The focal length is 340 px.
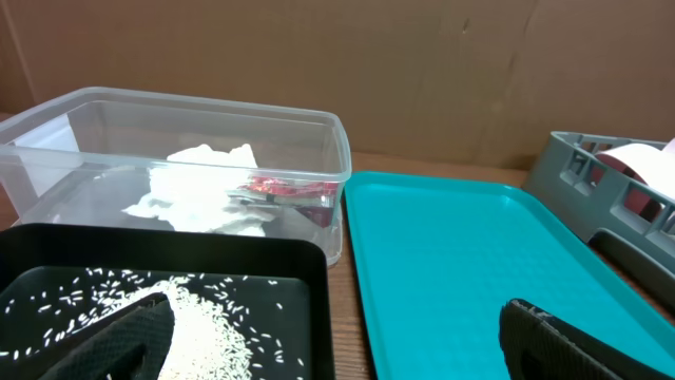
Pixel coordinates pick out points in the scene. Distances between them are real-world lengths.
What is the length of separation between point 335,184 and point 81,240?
228 millimetres

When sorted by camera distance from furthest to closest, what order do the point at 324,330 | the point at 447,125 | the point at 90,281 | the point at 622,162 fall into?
the point at 447,125
the point at 622,162
the point at 90,281
the point at 324,330

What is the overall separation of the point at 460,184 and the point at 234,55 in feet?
1.351

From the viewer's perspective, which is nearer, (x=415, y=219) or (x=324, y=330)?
(x=324, y=330)

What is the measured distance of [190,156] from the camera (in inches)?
17.72

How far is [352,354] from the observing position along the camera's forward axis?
27.2 centimetres

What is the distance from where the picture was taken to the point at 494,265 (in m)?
0.395

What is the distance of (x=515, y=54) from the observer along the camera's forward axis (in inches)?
21.86

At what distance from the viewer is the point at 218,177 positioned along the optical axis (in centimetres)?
29.8

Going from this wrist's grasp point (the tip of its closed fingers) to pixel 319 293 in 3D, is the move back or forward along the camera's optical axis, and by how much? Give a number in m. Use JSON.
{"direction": "forward", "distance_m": 0.207}

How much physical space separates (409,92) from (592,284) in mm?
374

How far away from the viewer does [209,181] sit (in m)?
0.302

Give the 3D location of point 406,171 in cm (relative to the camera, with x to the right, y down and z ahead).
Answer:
(11.8, -3.4, 59.0)

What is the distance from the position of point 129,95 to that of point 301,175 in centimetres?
27.2

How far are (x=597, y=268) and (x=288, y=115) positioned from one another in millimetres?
420

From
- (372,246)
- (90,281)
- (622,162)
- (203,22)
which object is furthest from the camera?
(203,22)

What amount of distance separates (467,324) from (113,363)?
1.006 ft

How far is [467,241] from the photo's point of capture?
430 millimetres

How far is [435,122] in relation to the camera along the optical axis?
0.610 m

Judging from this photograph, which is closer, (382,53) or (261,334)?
(261,334)

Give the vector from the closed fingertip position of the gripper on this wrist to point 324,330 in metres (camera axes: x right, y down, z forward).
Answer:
(-0.010, 0.074, 0.169)

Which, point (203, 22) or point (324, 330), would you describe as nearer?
point (324, 330)

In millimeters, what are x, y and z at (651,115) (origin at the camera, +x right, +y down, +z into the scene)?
(577, -140, 625)

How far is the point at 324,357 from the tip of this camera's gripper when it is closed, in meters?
0.177

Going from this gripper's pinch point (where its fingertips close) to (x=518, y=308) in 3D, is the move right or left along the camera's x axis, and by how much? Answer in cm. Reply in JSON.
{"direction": "right", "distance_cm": 4.8}

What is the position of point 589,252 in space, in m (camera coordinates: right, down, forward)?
(0.312, 0.076, 0.421)

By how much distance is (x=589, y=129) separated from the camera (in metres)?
0.632
